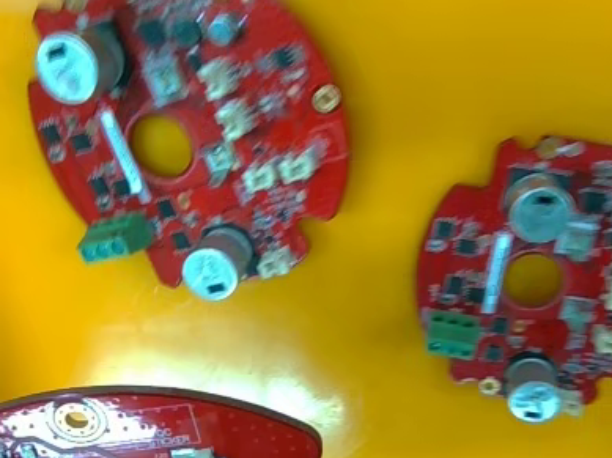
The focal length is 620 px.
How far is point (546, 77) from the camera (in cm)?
17.7
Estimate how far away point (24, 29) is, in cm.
16.8
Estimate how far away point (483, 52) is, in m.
0.17
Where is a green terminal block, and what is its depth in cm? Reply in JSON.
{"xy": [132, 232], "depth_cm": 18.0}
